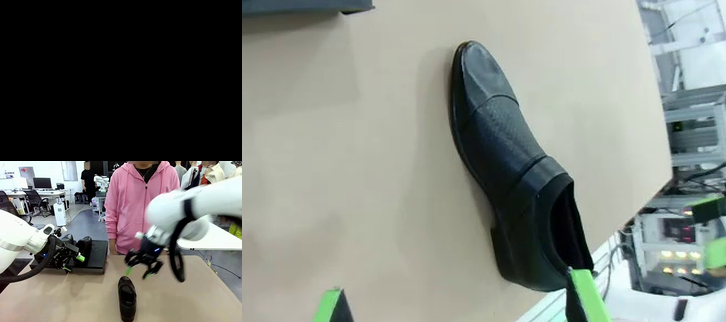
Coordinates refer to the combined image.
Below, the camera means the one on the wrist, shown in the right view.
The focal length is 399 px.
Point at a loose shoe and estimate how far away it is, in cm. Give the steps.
Position in the image: (517, 173)
Endpoints: (472, 42), (557, 289)
Apparent size = √((557 - 472)² + (289 - 42)²) = 261 px
True size ≈ 26.6 cm
Depth = focal length · true size / apparent size = 399 · 26.6 / 261 = 40.7 cm
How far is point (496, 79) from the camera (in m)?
0.399
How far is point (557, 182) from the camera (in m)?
0.363
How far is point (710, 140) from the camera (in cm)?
233.5
